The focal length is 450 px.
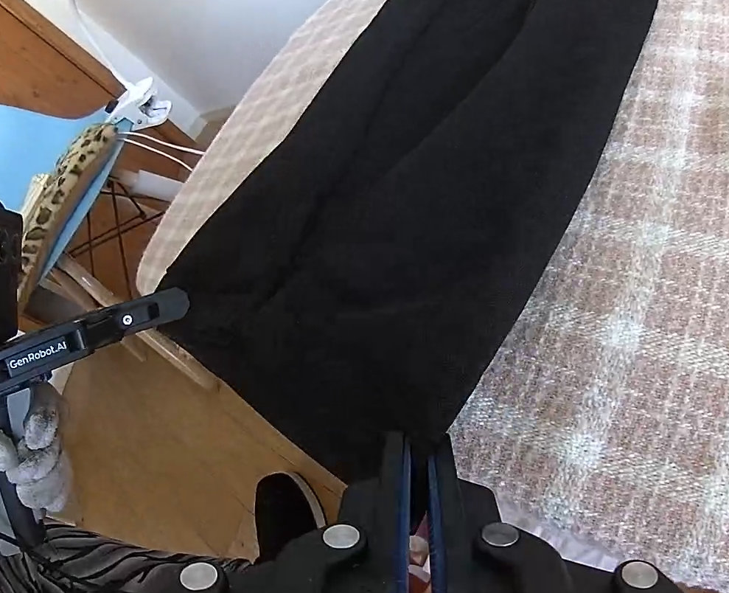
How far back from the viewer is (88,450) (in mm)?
1178

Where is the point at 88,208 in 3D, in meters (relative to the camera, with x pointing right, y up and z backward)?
(-0.413, 0.136, -0.579)

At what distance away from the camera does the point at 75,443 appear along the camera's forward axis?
1.256 meters

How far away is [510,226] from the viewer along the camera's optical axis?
161 mm

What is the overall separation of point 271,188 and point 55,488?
0.246 metres

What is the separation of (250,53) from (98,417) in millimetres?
1148

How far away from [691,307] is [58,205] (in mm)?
677

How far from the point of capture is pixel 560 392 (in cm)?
12.3

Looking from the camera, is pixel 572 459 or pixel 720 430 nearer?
pixel 720 430

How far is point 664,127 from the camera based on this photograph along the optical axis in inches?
5.49

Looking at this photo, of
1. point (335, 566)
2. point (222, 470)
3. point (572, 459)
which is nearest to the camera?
point (335, 566)

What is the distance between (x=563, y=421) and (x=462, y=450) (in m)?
0.033

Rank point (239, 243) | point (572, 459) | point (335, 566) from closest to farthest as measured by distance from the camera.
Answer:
point (335, 566) → point (572, 459) → point (239, 243)

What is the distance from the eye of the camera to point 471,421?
0.451 ft

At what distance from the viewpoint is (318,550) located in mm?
71

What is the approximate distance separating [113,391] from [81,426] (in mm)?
244

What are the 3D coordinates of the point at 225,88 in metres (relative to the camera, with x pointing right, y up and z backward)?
(-0.458, 0.673, -1.321)

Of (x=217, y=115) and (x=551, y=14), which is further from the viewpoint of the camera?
(x=217, y=115)

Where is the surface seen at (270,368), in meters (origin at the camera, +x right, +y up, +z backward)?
(-0.041, -0.031, -0.196)

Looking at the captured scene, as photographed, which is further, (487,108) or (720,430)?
(487,108)

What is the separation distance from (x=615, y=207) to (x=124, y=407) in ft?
4.236

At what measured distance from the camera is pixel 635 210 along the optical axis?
0.133m

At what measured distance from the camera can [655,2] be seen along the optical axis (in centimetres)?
17.3
